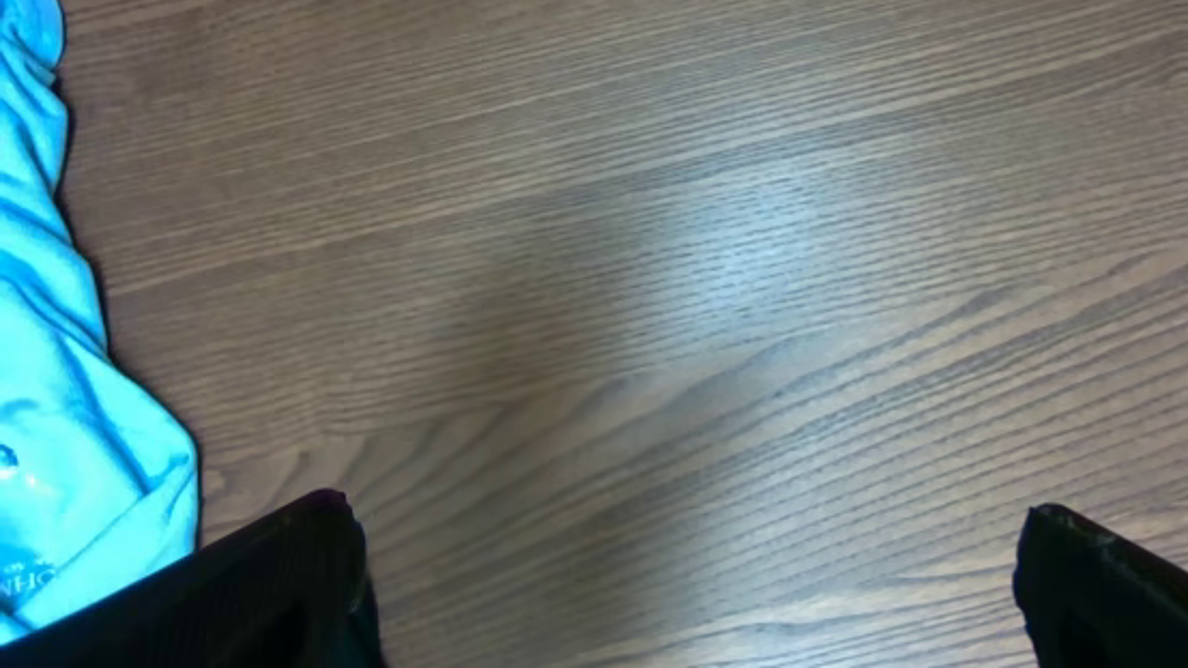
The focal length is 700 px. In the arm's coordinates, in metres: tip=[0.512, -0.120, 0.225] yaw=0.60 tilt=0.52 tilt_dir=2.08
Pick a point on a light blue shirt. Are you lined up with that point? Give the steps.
Light blue shirt: at (97, 452)
Where the gripper would land: (660, 384)
Error right in the image ≈ -0.237 m
Error up in the image ≈ -0.029 m
Image right, in the arm's axes = (cos(yaw), sin(yaw)) = (cos(0.60), sin(0.60)) = (0.825, 0.565)
Image up, in the arm's axes = (-sin(yaw), cos(yaw)) = (-0.565, 0.825)
Move = error right · image right + error up · image up = -0.237 · (0.825, 0.565) + (-0.029) · (-0.565, 0.825) = (-0.179, -0.158) m
Goal = tip + move = (0.512, -0.120) + (-0.179, -0.158) = (0.333, -0.278) m
Length of the move = √((-0.179)² + (-0.158)²) = 0.239 m
Lined up (within 0.02 m)? 0.239 ≥ 0.02, so no
